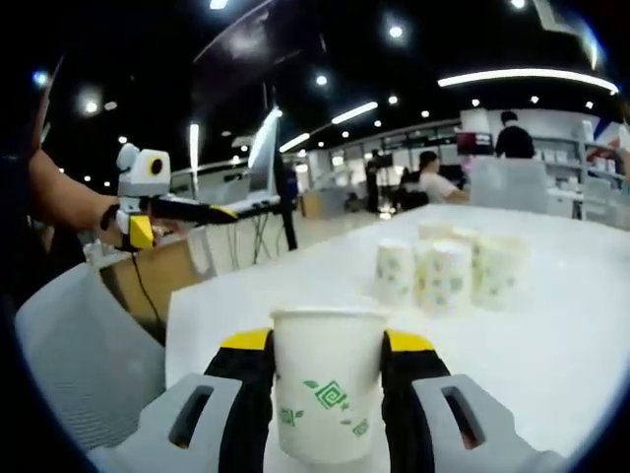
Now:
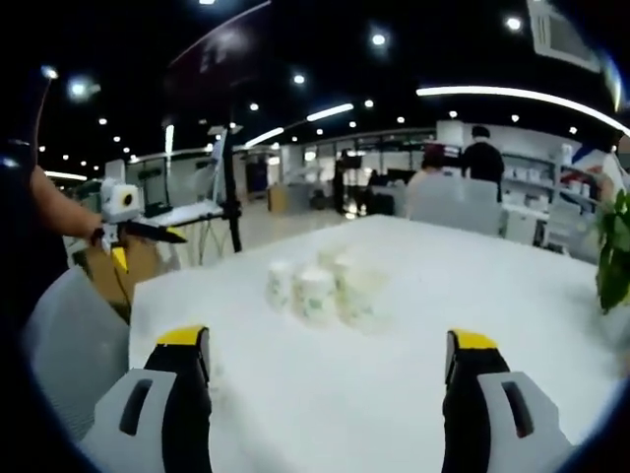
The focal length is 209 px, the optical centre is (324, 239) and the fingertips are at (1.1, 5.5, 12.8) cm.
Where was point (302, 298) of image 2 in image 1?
[437, 279]
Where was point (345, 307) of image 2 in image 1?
[479, 285]
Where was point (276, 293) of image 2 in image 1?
[391, 279]
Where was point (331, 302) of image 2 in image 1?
[469, 279]
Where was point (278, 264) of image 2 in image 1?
[388, 241]
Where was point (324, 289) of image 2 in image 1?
[466, 262]
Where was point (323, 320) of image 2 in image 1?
[455, 306]
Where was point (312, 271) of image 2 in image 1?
[438, 243]
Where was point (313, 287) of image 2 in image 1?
[455, 260]
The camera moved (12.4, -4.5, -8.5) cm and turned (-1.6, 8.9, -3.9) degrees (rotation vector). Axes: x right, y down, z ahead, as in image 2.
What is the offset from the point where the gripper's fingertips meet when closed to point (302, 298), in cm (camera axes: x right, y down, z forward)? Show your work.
Same point in image 1: (437, 279)
Lens distortion: too large to triangulate
Depth by eye ≈ 31.3 cm
Right of the camera ≈ -3.4 cm
Down from the camera ≈ 9.1 cm
Offset = (right, down, depth) - fingertips = (-3.4, 9.1, 31.3) - (1.1, 5.5, 12.8) = (-4.5, 3.6, 18.5) cm
Is that point where the fingertips would close? no
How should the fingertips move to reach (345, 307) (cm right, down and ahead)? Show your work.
Same point in image 1: (479, 285)
Lens distortion: too large to triangulate
Depth by eye ≈ 31.2 cm
Right of the camera ≈ 3.2 cm
Down from the camera ≈ 10.7 cm
Offset = (right, down, depth) - fingertips = (3.2, 10.7, 31.2) - (1.1, 5.5, 12.8) = (2.1, 5.2, 18.4) cm
Is that point where the fingertips would close? no
